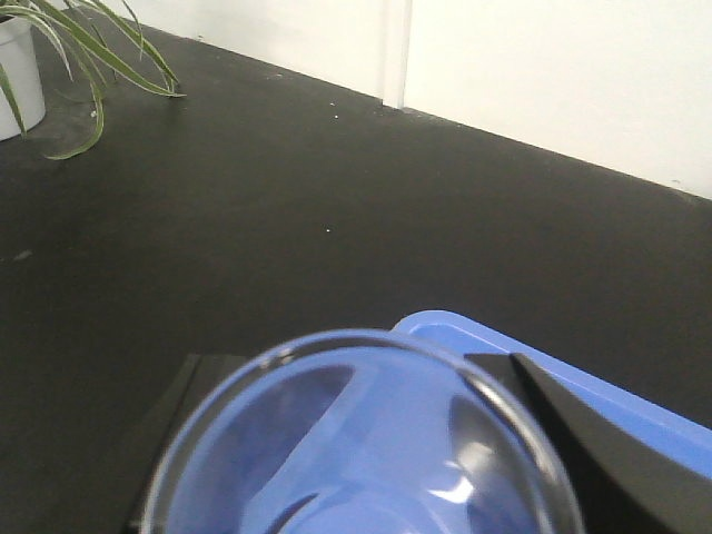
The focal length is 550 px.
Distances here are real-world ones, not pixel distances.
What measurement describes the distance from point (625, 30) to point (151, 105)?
1.903 feet

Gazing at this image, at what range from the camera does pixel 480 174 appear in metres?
0.630

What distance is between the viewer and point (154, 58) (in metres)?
0.723

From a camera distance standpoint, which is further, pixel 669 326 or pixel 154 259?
pixel 154 259

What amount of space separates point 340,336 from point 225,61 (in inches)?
33.69

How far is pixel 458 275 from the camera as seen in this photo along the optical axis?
485mm

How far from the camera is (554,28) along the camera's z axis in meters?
0.599

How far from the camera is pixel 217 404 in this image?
0.316ft

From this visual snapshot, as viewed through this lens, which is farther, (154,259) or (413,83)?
(413,83)

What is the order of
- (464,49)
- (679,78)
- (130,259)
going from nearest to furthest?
(130,259) → (679,78) → (464,49)

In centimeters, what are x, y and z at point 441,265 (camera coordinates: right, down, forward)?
(7.6, 1.6, 49.6)

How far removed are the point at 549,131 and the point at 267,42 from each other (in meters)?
0.450

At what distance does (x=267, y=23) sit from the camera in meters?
0.835

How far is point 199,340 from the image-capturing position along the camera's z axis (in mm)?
418

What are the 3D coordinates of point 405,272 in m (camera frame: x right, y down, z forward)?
(0.043, 0.022, 0.487)

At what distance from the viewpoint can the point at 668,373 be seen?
0.407 m

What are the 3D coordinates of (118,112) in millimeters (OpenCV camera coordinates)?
(-314, -178, 735)

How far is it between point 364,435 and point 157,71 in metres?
0.826

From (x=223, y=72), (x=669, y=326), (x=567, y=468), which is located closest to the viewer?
(x=567, y=468)

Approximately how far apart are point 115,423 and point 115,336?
0.264 ft

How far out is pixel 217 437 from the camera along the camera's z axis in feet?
0.307

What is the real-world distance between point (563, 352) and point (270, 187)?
337 mm
